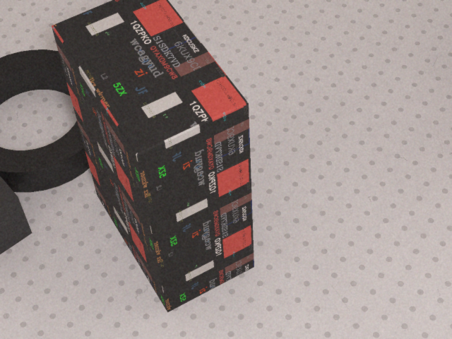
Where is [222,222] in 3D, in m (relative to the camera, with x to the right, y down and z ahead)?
(-0.002, 0.031, 0.555)

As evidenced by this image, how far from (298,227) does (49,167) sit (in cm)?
17.4

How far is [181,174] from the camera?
1.631ft

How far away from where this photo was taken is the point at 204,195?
523 mm

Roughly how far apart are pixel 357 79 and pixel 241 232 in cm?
19.3

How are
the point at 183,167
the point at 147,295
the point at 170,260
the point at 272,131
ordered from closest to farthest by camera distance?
1. the point at 183,167
2. the point at 170,260
3. the point at 147,295
4. the point at 272,131

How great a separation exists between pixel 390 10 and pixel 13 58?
11.67 inches

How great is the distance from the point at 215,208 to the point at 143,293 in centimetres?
10.3

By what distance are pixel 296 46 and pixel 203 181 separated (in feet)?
0.822

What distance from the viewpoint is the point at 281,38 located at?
73.7 cm

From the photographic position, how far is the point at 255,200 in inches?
25.52

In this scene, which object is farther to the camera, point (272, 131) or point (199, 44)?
point (272, 131)

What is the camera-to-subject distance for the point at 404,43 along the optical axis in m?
0.728

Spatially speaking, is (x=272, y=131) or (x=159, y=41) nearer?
(x=159, y=41)

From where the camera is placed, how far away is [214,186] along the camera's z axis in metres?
0.522

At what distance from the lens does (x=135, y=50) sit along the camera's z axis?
0.506 m

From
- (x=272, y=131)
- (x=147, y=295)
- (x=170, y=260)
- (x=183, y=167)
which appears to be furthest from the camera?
(x=272, y=131)

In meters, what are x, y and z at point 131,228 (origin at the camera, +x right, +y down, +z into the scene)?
(-0.058, 0.036, 0.581)

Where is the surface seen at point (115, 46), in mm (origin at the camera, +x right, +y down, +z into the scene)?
(-59, -66, 508)

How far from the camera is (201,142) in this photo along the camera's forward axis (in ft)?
1.592

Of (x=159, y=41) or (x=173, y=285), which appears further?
(x=173, y=285)

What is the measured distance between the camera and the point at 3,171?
64.2 centimetres

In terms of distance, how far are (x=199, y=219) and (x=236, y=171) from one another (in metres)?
0.039
